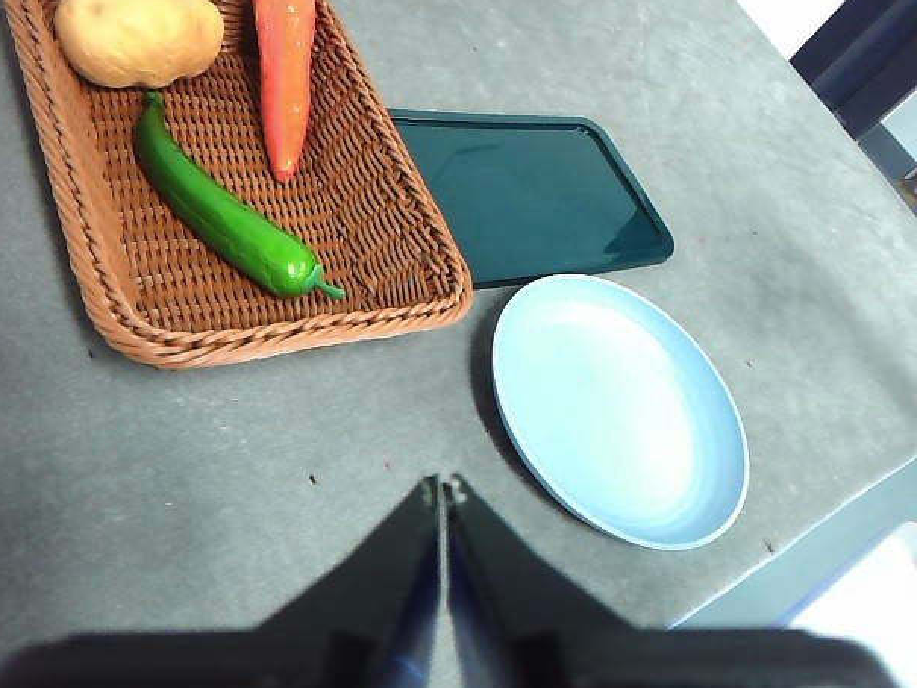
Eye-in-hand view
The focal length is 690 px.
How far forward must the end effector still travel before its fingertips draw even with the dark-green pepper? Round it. 25 cm.
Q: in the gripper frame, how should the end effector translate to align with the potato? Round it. 17 cm left and 11 cm up.
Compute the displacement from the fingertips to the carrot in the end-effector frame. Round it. 10 cm left, 8 cm up and 35 cm forward.
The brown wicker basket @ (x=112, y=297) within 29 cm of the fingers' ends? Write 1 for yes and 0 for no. 1
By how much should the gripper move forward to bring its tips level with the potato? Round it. 31 cm.
